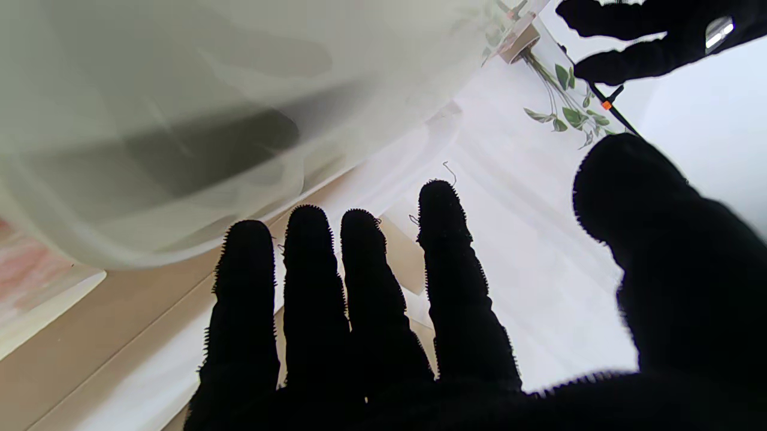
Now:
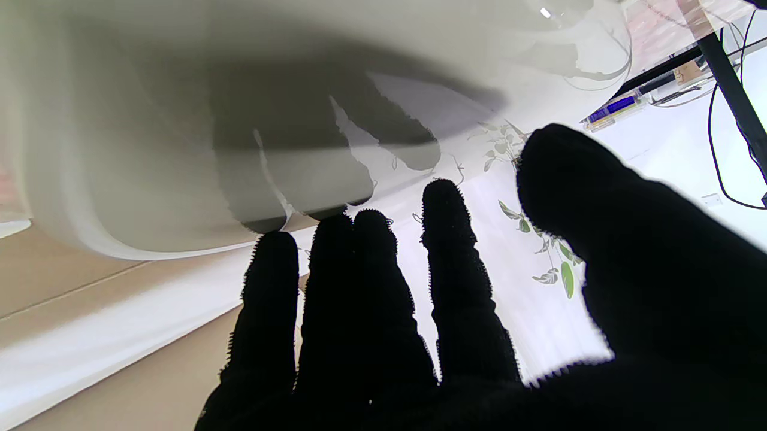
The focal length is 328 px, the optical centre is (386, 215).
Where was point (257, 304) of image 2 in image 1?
moved
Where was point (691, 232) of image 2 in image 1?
on the gripper
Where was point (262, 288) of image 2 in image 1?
moved
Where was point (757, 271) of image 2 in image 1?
on the gripper
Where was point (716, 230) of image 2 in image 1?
on the gripper
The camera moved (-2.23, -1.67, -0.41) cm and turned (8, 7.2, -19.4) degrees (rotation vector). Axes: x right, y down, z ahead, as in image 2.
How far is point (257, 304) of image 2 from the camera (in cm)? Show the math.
Same point in image 1: it moved, so can't triangulate
Estimated depth ≈ 9.8 cm
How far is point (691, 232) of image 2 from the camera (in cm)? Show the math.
Same point in image 1: it moves with the camera, so can't triangulate
Estimated depth ≈ 5.5 cm
